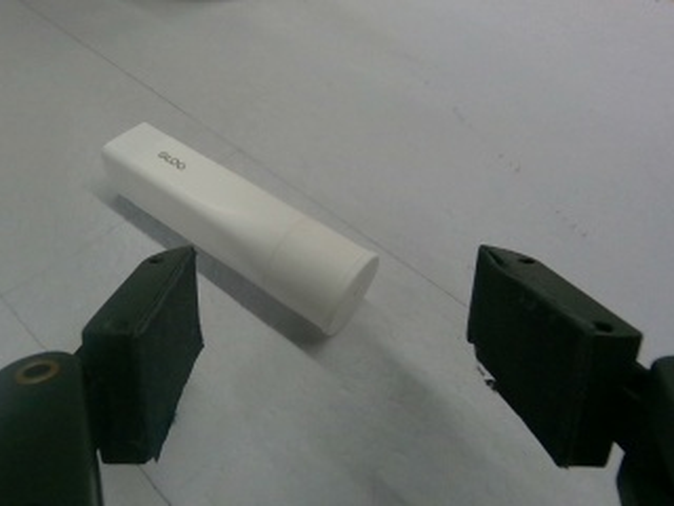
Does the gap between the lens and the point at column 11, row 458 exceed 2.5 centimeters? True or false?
True.

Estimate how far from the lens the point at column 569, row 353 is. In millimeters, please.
68 millimeters.

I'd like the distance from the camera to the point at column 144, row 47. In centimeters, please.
20.7 centimeters.

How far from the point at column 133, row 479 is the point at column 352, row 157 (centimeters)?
13.0 centimeters.

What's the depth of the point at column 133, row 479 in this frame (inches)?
3.9 inches.

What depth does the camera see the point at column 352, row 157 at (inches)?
7.0 inches.

